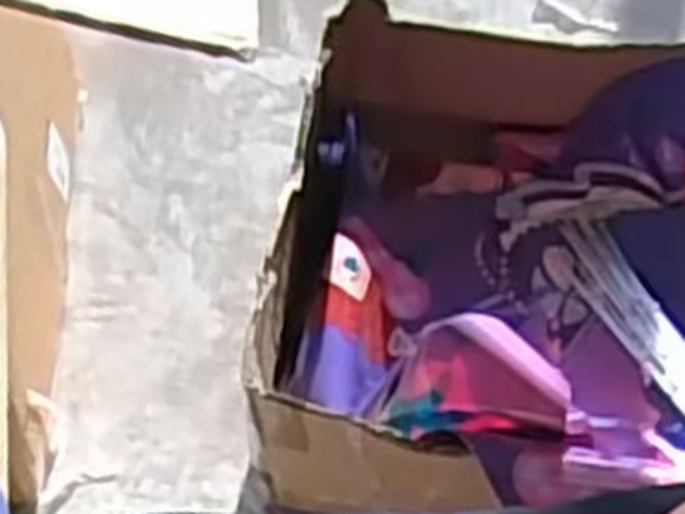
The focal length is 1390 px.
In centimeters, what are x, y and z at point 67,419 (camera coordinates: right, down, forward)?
(-20.3, 12.0, 103.3)

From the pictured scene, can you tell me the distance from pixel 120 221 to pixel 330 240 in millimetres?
214

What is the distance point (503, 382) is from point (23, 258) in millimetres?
407

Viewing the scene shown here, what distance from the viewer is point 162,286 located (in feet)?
3.65

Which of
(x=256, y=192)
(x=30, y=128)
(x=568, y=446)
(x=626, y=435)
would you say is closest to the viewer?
(x=568, y=446)

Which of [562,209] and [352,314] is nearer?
[352,314]

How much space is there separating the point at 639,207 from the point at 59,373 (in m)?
0.46

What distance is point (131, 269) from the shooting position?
1119 mm

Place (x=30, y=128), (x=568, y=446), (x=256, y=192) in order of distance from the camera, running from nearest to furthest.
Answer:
(x=568, y=446), (x=30, y=128), (x=256, y=192)

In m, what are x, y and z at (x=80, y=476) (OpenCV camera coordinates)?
(-0.190, 0.159, 1.008)

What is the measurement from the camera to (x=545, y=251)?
1053 millimetres

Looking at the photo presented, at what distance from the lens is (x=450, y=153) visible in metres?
1.14

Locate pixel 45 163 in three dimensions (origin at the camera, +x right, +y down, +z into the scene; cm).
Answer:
(-22.6, -7.1, 107.1)

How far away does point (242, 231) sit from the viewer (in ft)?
3.73

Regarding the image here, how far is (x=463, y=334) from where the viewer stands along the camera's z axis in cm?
84.7

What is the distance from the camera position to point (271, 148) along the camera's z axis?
1181 mm

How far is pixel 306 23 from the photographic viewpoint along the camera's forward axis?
1.26 m

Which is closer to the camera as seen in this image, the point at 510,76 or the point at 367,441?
the point at 367,441

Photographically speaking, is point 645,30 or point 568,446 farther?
point 645,30

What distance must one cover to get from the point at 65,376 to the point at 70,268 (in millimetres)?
95

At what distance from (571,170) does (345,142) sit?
0.20 meters

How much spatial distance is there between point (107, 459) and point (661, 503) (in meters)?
0.64

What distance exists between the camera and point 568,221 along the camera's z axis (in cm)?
106.5
